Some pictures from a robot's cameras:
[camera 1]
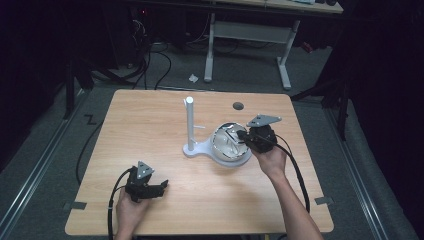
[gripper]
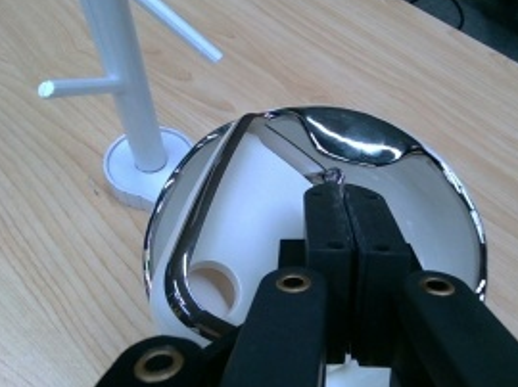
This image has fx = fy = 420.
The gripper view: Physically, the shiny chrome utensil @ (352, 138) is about 1.7 in in length.
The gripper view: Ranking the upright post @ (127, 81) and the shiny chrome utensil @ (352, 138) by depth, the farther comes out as the upright post.
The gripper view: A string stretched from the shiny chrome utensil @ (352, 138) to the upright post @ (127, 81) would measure 4.9 in.
